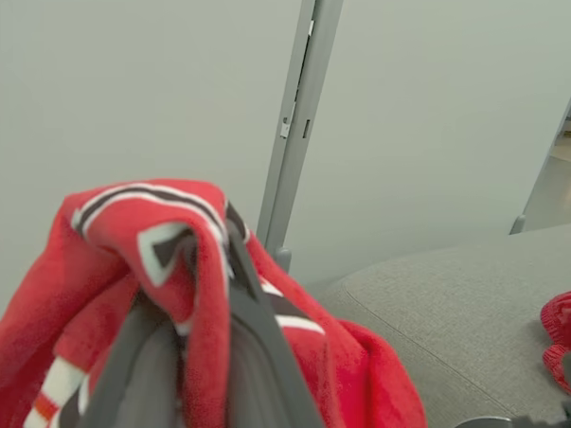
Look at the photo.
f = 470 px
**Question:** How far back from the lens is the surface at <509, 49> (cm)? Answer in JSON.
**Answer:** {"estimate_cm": 115}

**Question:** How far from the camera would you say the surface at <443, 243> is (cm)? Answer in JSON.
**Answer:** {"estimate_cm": 134}

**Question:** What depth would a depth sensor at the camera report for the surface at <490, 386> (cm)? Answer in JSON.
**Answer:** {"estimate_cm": 52}

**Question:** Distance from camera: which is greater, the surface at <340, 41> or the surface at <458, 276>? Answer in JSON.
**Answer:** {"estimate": "surface at <340, 41>"}

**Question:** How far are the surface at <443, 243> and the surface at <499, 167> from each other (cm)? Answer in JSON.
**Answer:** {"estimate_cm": 25}

